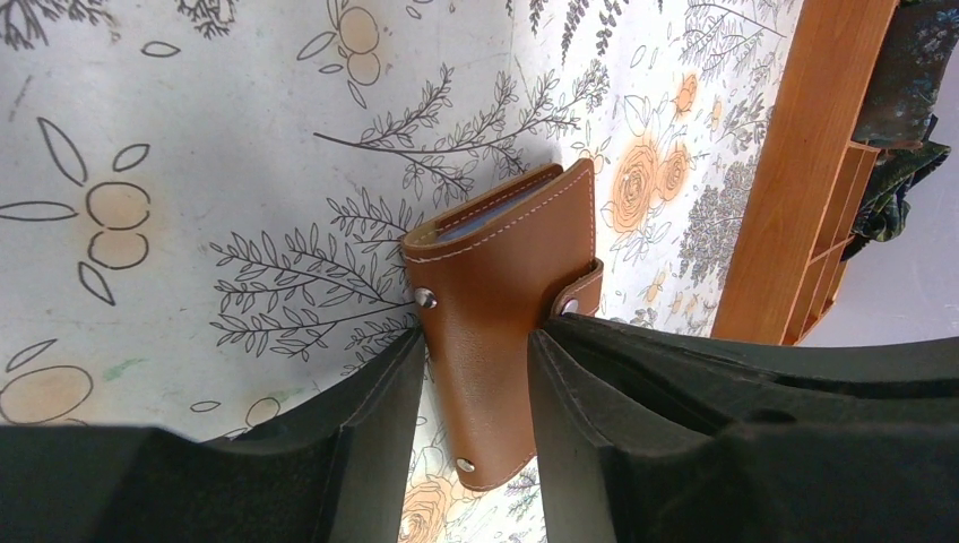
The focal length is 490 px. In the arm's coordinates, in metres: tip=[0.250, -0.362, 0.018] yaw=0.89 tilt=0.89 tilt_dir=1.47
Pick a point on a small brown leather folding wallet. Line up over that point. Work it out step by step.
Small brown leather folding wallet: pixel (504, 265)
Where the gripper would land: (474, 337)
Gap right in the picture ~ 0.009 m
Gap up in the picture ~ 0.023 m
Picture right, in the arm's axes = (cos(yaw), sin(yaw)) = (cos(0.89), sin(0.89)) = (0.629, 0.777)
Picture up, in the arm's axes = (-sin(yaw), cos(yaw)) = (-0.777, 0.629)
Move = gap right * picture right + gap up * picture up = 0.009 * (0.629, 0.777) + 0.023 * (-0.777, 0.629) = (-0.012, 0.021) m
New position = tip + move = (0.250, -0.362) + (-0.012, 0.021) = (0.238, -0.341) m
Length of the move = sqrt((-0.012)**2 + 0.021**2) = 0.024 m
Lined up before moving (within 0.02 m)? 0.024 >= 0.02, so no
